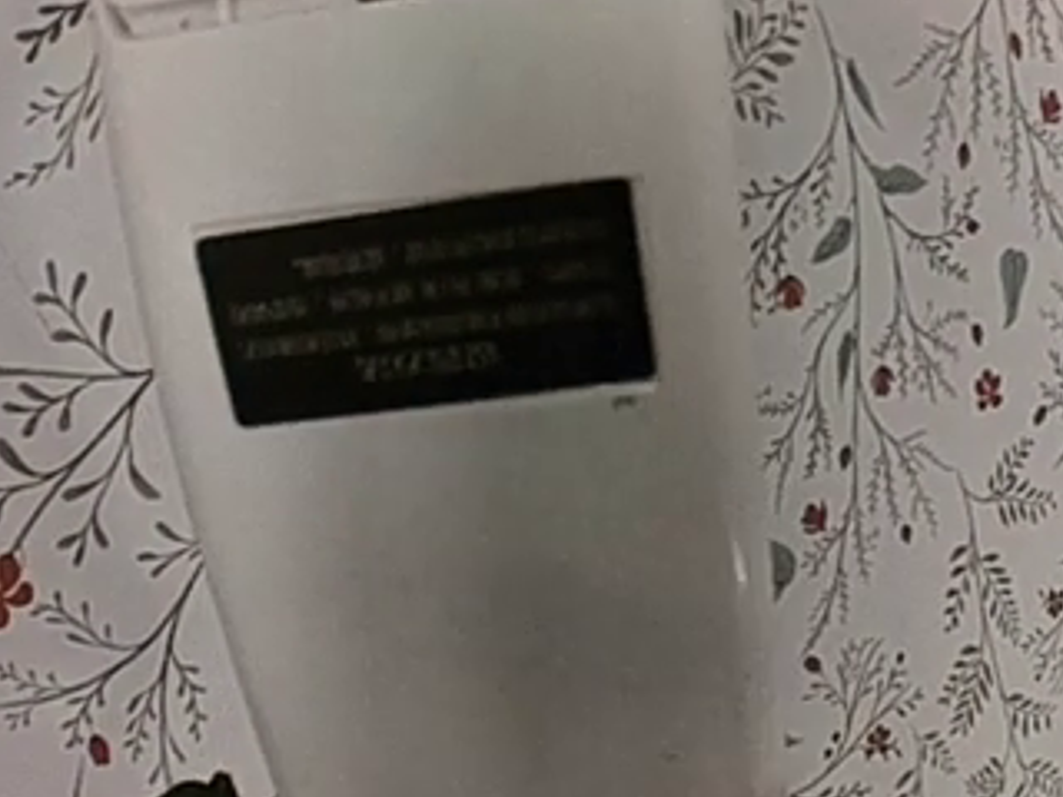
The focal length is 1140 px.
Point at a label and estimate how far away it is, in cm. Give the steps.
Pixel: (509, 293)
Edges: (413, 208), (439, 403)
Size in pixels = √((439 − 413)² + (403 − 208)²) = 197 px
Real size ≈ 1.6 cm
Distance = focal length × real size ÷ size in pixels = 1140 × 1.6 ÷ 197 = 9.3 cm
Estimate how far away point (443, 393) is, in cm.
9.3
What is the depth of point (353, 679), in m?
0.098
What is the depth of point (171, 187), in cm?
8.6
